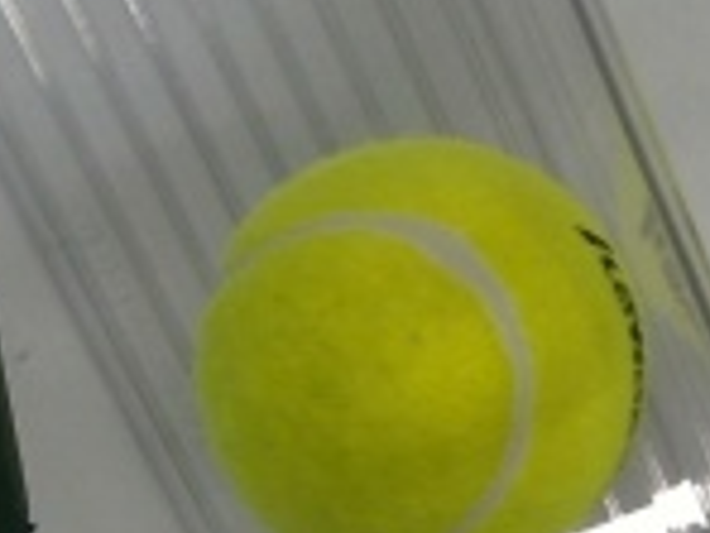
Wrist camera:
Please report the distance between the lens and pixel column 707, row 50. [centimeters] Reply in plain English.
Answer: Pixel column 707, row 50 sits 18.9 centimeters from the camera.
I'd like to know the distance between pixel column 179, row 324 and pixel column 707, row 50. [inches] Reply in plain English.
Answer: In the real scene, pixel column 179, row 324 and pixel column 707, row 50 are separated by 4.3 inches, point to point.
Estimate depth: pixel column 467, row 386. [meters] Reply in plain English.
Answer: Pixel column 467, row 386 lies at roughly 0.130 meters from the camera.
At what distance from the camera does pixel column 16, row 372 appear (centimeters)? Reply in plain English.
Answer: Pixel column 16, row 372 sits 20.2 centimeters from the camera.
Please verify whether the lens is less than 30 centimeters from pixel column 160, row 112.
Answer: yes
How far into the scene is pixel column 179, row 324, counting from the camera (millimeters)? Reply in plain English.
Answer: From the lens, pixel column 179, row 324 is about 199 millimeters away.
